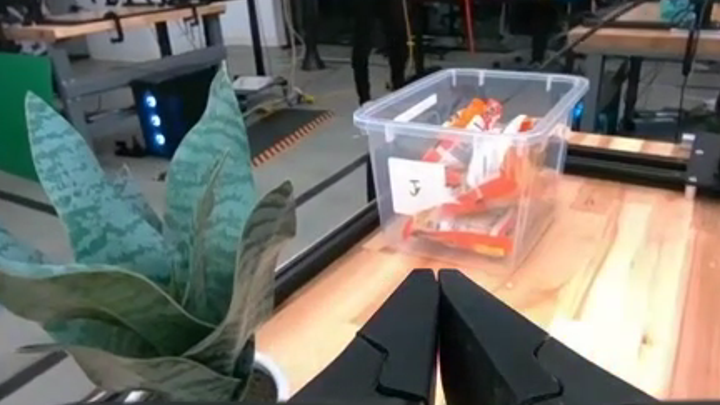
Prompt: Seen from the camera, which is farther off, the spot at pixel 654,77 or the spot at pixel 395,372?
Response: the spot at pixel 654,77

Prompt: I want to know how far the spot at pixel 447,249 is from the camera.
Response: about 556mm

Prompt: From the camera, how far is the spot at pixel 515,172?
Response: about 479mm

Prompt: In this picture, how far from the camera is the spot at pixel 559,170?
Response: about 637mm

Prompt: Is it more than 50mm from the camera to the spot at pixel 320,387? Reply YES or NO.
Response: YES

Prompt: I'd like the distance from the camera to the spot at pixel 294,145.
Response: about 3869mm

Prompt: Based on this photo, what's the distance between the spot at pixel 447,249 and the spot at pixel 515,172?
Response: about 118mm

